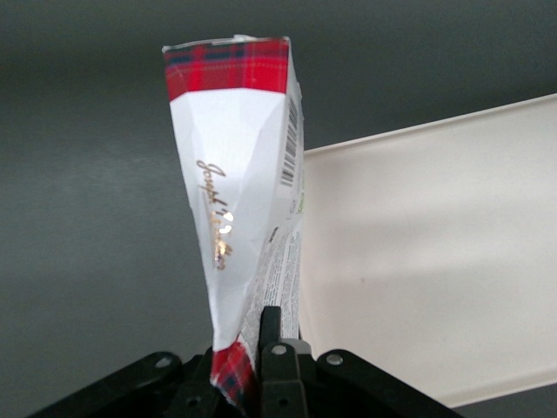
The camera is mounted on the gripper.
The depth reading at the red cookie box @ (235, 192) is 9.0 centimetres.
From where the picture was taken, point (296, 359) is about 11.4 centimetres away.
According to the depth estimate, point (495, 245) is 31.7 centimetres from the camera.
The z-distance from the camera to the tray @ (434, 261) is 31.7 centimetres.
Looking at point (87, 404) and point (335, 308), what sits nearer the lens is point (87, 404).
